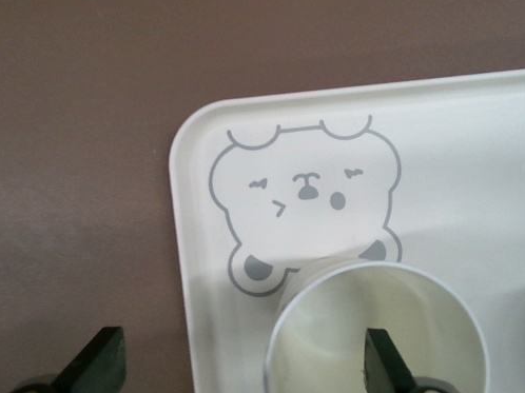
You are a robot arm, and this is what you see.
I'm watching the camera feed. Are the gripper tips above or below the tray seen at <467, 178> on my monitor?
below
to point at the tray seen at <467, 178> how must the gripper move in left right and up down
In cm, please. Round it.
12 to the right, 7 up
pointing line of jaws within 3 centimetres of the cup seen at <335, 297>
no
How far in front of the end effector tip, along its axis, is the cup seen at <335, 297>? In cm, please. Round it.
5
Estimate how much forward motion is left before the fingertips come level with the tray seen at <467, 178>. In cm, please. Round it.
7
